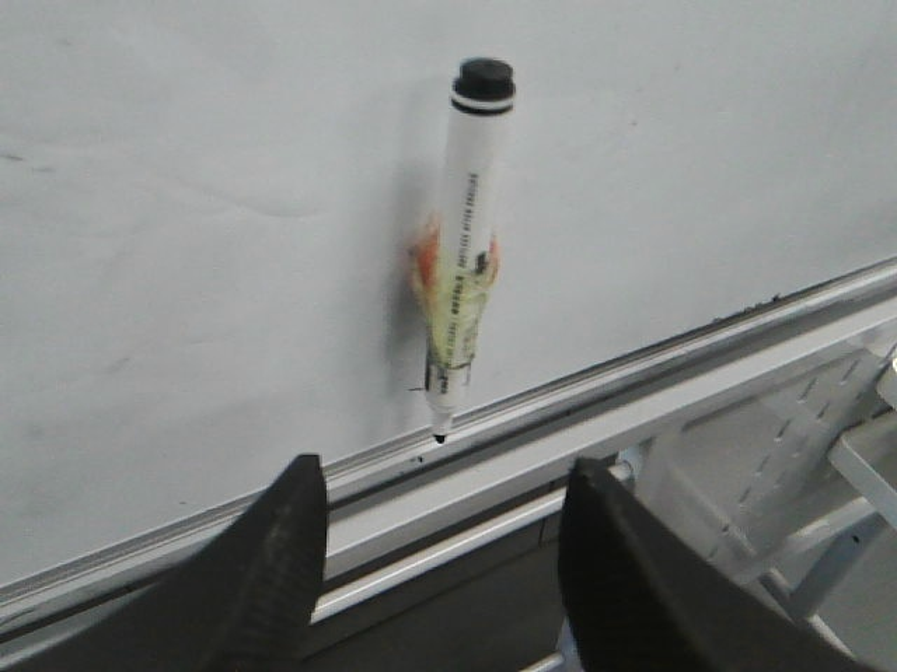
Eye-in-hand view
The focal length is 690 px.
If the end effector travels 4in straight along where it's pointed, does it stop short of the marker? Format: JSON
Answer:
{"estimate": false}
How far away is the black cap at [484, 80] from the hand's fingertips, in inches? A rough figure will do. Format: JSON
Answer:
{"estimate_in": 4}
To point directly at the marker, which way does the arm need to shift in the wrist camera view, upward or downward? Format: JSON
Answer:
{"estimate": "up"}
